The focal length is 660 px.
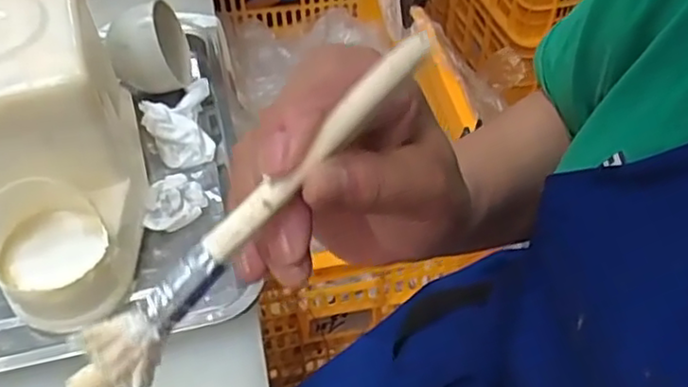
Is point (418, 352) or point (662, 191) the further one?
point (418, 352)

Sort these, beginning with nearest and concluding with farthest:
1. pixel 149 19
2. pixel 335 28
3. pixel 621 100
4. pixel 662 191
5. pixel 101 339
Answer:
pixel 101 339 < pixel 662 191 < pixel 621 100 < pixel 149 19 < pixel 335 28

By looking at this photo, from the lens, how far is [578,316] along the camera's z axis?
27.5cm

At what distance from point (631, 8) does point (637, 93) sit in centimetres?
4.9

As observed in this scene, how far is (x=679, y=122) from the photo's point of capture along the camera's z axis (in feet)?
0.851

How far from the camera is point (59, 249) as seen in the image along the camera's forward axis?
526 mm

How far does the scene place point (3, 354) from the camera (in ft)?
1.678

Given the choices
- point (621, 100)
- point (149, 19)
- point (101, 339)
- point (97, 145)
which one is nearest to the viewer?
point (101, 339)

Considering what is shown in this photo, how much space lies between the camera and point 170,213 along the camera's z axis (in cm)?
57.6

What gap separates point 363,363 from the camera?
1.882ft

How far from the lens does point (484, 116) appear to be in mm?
1056

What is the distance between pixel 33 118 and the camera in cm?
49.0

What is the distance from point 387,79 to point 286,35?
39.53 inches

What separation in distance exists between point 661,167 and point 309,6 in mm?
1008

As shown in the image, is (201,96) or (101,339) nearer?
(101,339)

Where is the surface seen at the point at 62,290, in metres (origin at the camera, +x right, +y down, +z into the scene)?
(-0.205, 0.071, 0.490)

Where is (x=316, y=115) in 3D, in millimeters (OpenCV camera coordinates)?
(-8, -24, 203)

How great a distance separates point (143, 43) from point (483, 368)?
468mm

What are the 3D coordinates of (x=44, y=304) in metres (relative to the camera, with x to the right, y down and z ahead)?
(-0.226, 0.084, 0.506)

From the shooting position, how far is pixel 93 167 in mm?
540

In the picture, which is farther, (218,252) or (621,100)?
(621,100)

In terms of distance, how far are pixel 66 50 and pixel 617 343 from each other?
431 mm

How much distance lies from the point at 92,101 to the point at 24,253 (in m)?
0.132
